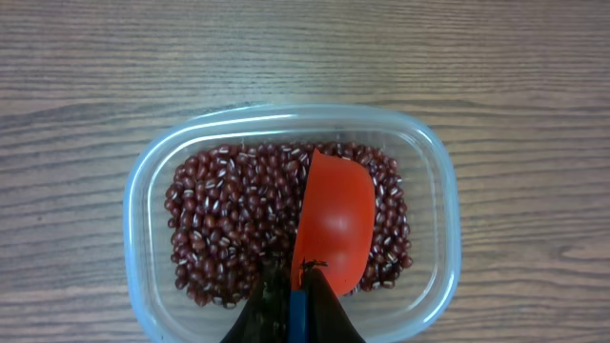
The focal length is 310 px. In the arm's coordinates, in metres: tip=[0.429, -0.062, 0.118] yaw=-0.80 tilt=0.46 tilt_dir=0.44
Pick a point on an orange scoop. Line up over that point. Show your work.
Orange scoop: at (337, 213)
Spot straight below the gripper: (279, 232)
Error right in the image ~ 0.017 m
Error up in the image ~ 0.019 m
Image right, in the arm's axes = (cos(yaw), sin(yaw)) = (cos(-0.80), sin(-0.80)) = (0.697, -0.717)
Image up, in the arm's axes = (-sin(yaw), cos(yaw)) = (0.717, 0.697)
Move = error right * image right + error up * image up = 0.017 * (0.697, -0.717) + 0.019 * (0.717, 0.697) = (0.025, 0.001) m
Goal = tip + move = (0.429, -0.062) + (0.025, 0.001) = (0.454, -0.061) m
Length of the move = sqrt(0.025**2 + 0.001**2) = 0.025 m
Lined up before the move (within 0.02 m)? 0.025 >= 0.02, so no
